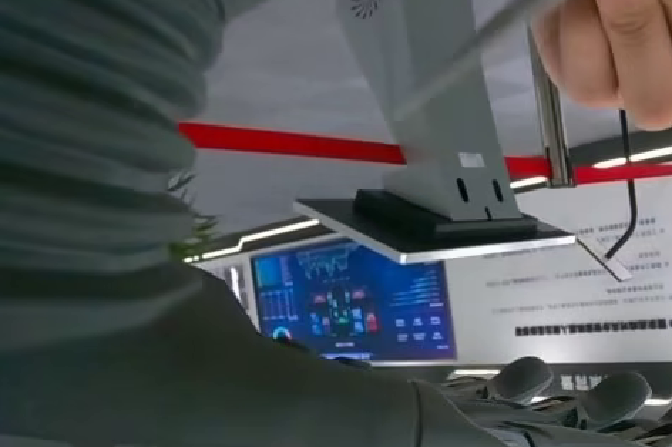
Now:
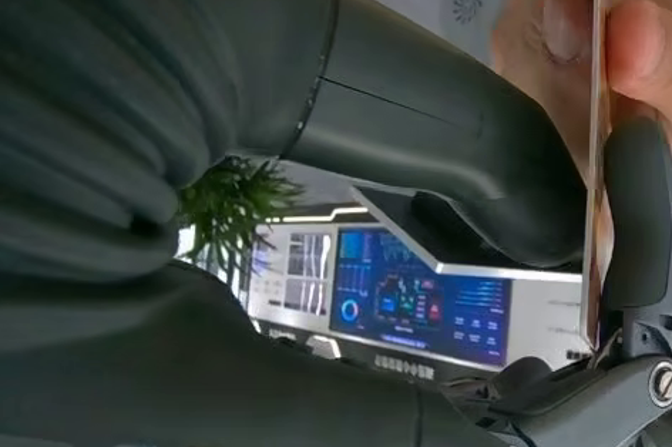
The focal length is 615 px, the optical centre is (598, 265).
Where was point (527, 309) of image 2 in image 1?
[466, 296]
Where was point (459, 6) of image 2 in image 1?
[356, 1]
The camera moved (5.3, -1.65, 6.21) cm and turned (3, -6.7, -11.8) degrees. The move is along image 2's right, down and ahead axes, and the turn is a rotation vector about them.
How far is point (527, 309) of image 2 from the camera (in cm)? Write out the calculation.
Same point in image 1: (466, 296)
Lens distortion: small
Without the rotation = (466, 296) rotated by (-3, 6.7, 11.8) degrees = (532, 307)
Parallax in x = 532 - 527 = 5 px, too small to triangulate
Depth ≈ 669.0 cm
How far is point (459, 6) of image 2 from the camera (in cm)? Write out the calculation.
Same point in image 1: (356, 1)
Lens distortion: small
Without the rotation = (356, 1) rotated by (-3, 6.7, 11.8) degrees = (491, 12)
Parallax in x = 491 - 459 = 32 px
Pixels from centre = 491 - 598 = -107 px
Depth = (focal length × move right - pixels from centre × move ahead) / parallax = (615 × 5.3 - (-107) × 6.21) / 32 = (3259.5 - (-664.47)) / 32 = 3923.97 / 32 = 122.6 cm
